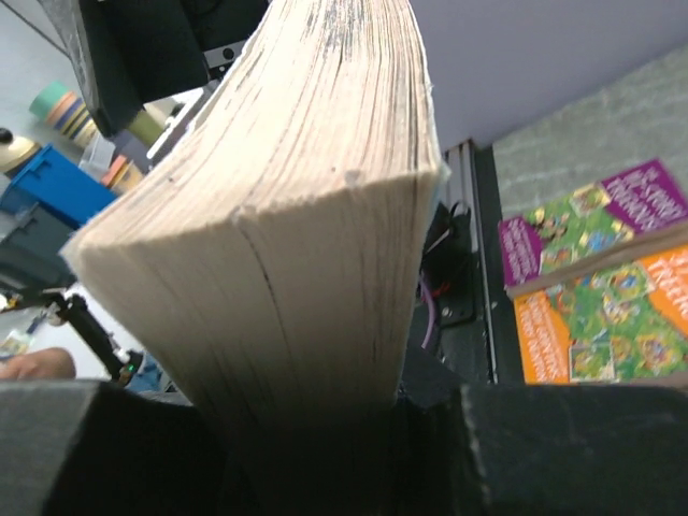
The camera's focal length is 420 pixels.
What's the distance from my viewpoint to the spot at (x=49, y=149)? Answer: 2.11 m
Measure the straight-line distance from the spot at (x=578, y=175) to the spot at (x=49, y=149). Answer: 2.43 m
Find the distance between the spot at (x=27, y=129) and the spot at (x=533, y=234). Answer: 2.81 m
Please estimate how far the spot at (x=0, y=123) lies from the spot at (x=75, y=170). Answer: 0.51 m
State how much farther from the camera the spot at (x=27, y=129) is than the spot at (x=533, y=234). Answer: 1.80 m
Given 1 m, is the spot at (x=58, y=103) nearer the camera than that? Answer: no
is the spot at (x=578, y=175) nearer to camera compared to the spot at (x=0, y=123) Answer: yes
